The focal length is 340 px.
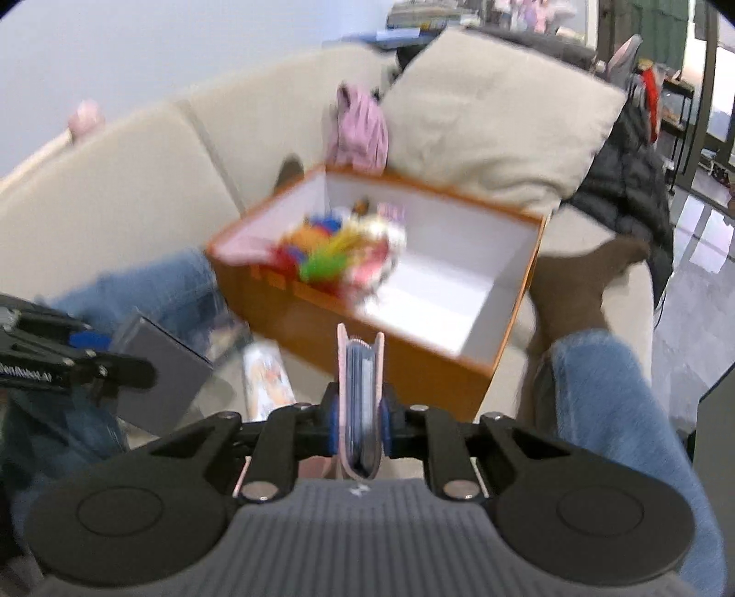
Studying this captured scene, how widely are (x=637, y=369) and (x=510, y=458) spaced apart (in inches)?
10.70

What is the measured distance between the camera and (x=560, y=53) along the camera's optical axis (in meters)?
0.78

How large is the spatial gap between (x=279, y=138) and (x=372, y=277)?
36.8cm

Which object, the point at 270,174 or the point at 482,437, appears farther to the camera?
the point at 270,174

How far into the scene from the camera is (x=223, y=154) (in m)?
0.49

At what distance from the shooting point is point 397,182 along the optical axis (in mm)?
399

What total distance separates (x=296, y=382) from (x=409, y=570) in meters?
0.32

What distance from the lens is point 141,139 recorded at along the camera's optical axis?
404 mm

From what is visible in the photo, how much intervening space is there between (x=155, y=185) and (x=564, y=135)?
66.4cm

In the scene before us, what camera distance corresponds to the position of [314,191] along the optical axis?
0.44m

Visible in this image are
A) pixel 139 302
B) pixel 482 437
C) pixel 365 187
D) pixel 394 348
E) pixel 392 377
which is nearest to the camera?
pixel 482 437

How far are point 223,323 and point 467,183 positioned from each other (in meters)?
0.44

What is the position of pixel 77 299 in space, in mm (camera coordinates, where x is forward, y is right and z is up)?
(294, -330, 11)

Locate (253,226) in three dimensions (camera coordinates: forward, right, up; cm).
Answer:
(37.3, -12.6, 9.6)

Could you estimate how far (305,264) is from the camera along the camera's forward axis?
344 millimetres

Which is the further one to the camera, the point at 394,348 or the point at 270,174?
the point at 270,174

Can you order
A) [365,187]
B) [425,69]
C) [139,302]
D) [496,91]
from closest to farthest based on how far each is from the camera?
1. [139,302]
2. [365,187]
3. [496,91]
4. [425,69]

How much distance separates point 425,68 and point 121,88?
646mm

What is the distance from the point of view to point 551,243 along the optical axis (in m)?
0.47

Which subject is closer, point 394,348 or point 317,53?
point 394,348

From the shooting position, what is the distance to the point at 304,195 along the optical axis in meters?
0.43

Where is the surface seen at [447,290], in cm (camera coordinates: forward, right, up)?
(41.8, 10.3, 2.4)

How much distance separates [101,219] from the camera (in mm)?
367
